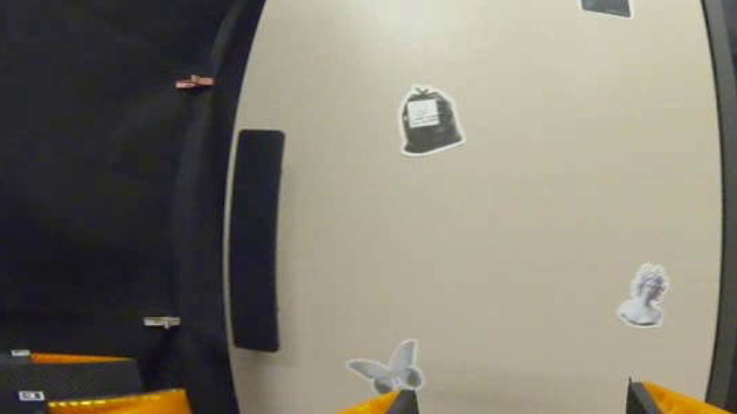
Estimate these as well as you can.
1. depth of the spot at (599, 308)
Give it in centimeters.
26.6 centimeters
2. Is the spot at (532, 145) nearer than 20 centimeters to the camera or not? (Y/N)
N
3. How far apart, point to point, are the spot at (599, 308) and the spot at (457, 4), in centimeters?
28.8 centimeters
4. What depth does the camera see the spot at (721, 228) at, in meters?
0.233 meters
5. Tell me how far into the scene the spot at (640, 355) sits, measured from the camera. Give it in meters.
0.253 meters
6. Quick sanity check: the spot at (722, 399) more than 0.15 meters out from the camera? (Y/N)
Y
